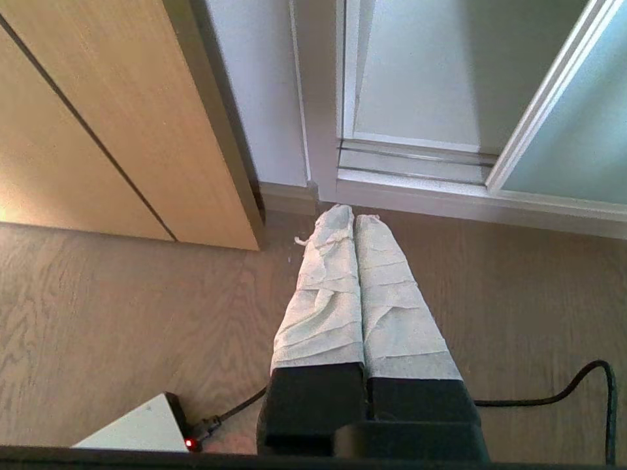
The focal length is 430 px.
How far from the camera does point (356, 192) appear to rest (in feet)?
2.535

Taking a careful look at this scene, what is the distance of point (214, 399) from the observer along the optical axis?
0.655 m

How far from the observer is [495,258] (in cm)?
75.1

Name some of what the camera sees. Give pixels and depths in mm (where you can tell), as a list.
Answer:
- wooden floor [55,307]: 722 mm
- black cable [576,381]

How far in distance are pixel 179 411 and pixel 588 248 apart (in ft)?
2.434

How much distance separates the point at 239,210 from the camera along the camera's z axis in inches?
24.11

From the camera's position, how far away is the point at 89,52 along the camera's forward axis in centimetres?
37.5

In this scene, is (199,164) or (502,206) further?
(502,206)

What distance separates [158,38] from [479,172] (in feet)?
1.898

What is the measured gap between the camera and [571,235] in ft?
2.523

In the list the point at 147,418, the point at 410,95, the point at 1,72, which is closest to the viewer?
the point at 1,72

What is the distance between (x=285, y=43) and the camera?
48.0 centimetres

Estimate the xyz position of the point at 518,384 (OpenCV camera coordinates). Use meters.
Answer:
(0.318, 0.231, 0.658)

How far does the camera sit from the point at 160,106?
1.406 ft

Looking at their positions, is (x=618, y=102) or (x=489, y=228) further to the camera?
(x=489, y=228)

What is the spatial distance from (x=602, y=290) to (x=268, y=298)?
1.858 ft

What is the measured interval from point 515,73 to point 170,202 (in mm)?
696

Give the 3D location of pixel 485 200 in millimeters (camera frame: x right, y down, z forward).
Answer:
(296, -59, 737)
